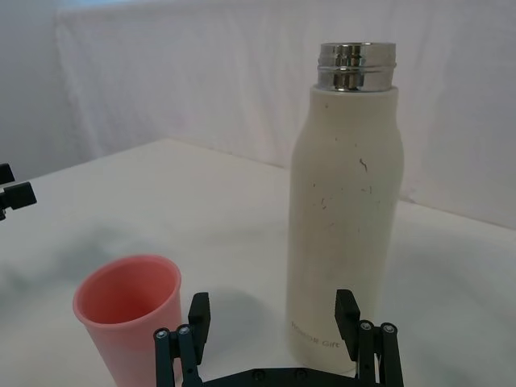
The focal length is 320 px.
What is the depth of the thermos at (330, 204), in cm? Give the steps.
Real size ≈ 6.1 cm
Endpoints: (290, 200), (394, 211)
Size in the image = sqrt((394 - 290)^2 + (211 - 200)^2) = 105 px
Depth = focal length * real size / size in the image = 320 * 6.1 / 105 = 18.6 cm
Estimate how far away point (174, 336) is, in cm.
14.6
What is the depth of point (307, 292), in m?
0.196
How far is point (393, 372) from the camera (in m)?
0.129
